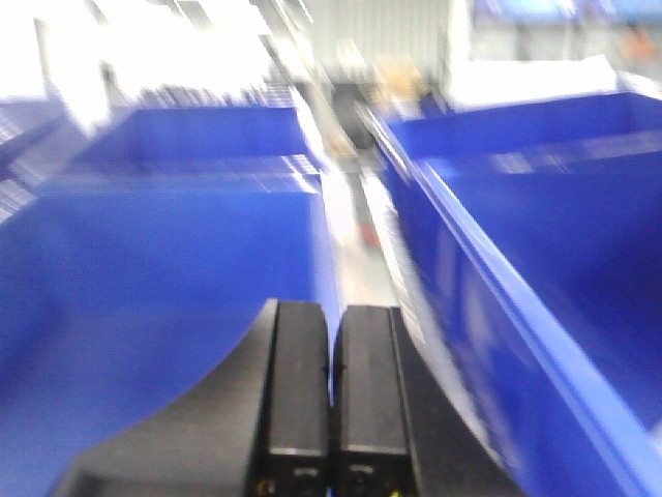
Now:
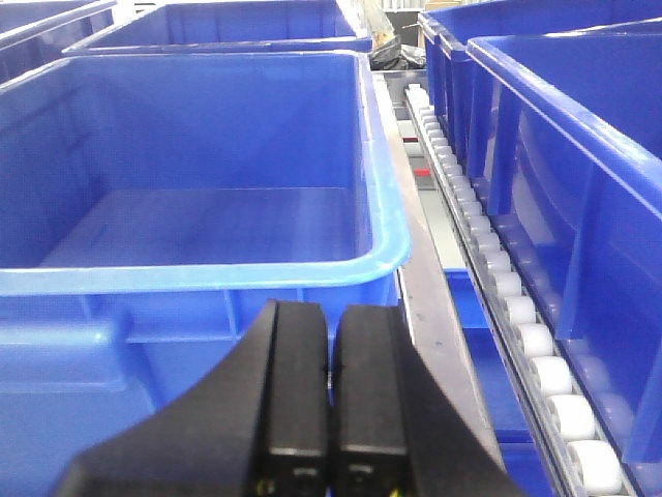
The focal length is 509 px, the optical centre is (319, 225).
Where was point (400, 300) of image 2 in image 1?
hidden
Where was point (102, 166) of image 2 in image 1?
[62, 291]
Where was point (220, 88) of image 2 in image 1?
[184, 219]
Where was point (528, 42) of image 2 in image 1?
[472, 177]
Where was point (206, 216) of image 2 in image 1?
[165, 345]
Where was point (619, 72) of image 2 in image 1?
[556, 204]
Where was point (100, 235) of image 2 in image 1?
[56, 370]
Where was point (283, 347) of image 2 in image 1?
on the gripper
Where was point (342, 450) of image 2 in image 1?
on the gripper
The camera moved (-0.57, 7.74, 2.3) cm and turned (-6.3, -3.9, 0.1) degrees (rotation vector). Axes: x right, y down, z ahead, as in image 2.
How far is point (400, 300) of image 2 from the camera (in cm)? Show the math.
Same point in image 1: hidden, so can't triangulate
Depth ~ 40.2 cm
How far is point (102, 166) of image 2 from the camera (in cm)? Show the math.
Same point in image 1: (62, 291)
Lens distortion: small
Corrected for the turn = (62, 291) rotated by (6.3, 3.9, -0.1) degrees = (106, 234)
Parallax in y = 234 - 166 = 68 px
Pixels from centre = 234 - 225 = 9 px
Depth = (focal length * move down - pixels from centre * move ahead) / parallax = (509 * 7.74 - 9 * 2.3) / 68 = (3939.66 - 20.7) / 68 = 3918.96 / 68 = 57.6 cm
